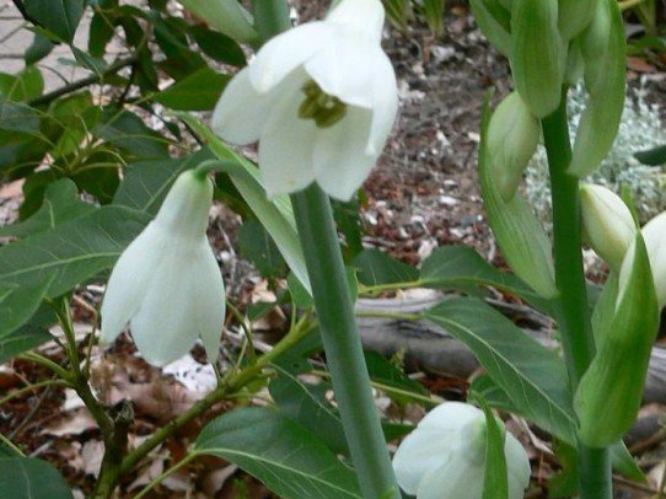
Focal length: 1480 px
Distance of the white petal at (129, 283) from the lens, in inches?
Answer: 13.3in
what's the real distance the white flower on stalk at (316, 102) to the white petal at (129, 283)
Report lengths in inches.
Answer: 2.4in
